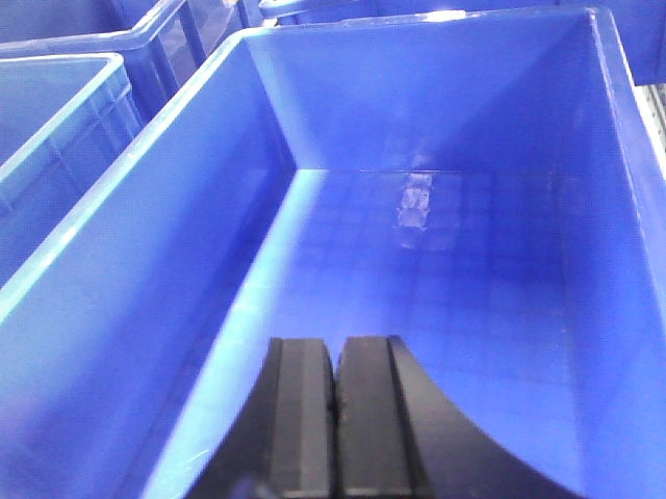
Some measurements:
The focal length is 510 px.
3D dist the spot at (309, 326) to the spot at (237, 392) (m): 0.080
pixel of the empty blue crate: (437, 238)
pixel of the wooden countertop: not visible
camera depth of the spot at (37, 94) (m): 0.561
